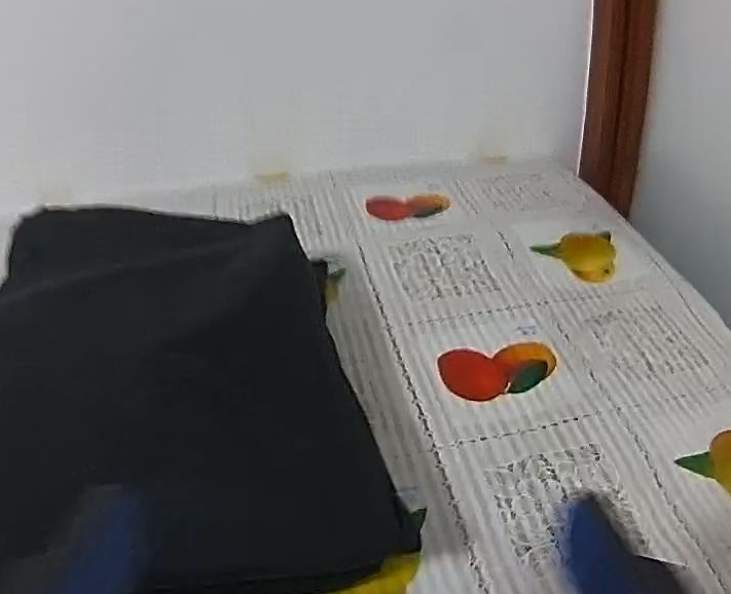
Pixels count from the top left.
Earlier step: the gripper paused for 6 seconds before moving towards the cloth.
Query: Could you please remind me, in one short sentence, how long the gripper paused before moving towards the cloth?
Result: The gripper paused for 6 seconds.
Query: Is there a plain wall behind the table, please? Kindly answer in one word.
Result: Yes
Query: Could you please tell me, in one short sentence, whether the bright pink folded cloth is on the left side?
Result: The folded cloth on the left is black, not bright pink.
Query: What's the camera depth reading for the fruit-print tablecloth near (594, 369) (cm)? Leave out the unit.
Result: 43.4
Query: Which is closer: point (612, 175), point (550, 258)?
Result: point (550, 258)
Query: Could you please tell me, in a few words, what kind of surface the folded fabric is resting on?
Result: A table with a fruit-print cloth
